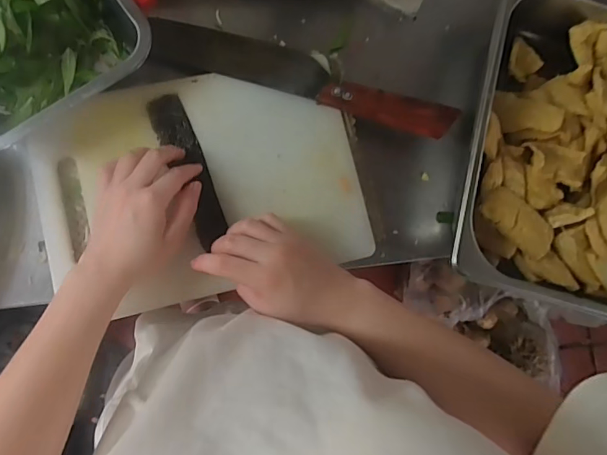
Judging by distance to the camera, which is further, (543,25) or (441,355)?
(543,25)

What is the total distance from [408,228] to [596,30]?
0.287 metres

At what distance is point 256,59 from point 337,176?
0.483 ft

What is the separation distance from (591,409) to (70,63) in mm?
471

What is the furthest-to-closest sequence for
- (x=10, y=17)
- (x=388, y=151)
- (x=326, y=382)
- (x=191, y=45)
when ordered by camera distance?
(x=388, y=151)
(x=191, y=45)
(x=10, y=17)
(x=326, y=382)

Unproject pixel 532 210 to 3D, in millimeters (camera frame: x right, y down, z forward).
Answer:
(223, -19, 487)

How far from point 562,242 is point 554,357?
884 mm

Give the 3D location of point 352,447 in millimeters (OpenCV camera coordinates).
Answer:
(20, 97, 217)

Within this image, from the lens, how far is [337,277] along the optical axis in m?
0.399

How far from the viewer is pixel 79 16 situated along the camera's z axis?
0.389 metres

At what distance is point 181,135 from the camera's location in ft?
1.418

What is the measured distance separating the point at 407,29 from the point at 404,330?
0.349m

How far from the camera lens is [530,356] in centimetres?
123.8

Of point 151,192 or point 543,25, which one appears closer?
point 151,192

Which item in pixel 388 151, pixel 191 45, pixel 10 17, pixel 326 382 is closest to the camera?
pixel 326 382

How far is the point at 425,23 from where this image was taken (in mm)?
532

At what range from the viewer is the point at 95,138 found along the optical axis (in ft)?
1.366

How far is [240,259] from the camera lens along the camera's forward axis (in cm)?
37.4

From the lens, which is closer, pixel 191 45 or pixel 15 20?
pixel 15 20

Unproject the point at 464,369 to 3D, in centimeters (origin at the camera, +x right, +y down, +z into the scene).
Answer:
(11.6, 10.4, 36.6)

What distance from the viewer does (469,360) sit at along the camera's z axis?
14.65 inches

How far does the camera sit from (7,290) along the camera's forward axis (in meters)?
0.399

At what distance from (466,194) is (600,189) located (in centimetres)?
17.8
